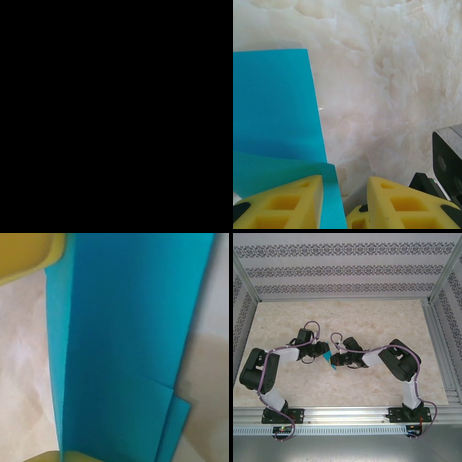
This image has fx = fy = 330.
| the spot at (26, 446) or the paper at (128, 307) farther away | the spot at (26, 446) |
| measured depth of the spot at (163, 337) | 3 inches |
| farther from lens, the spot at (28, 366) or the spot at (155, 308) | the spot at (28, 366) |
